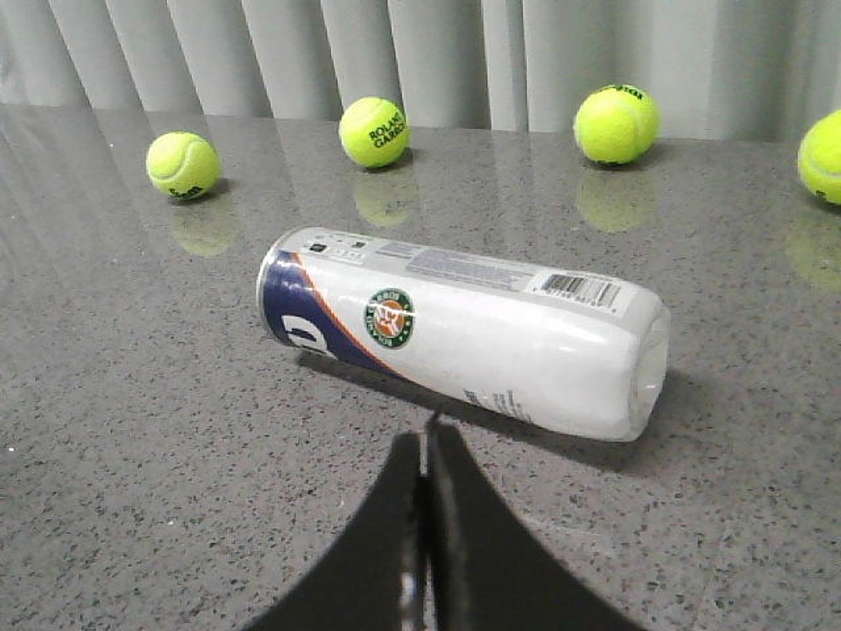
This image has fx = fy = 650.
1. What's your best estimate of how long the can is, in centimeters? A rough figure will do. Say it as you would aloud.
twenty-one centimetres
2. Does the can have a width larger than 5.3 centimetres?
yes
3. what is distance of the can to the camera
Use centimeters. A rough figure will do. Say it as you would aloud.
twenty-six centimetres
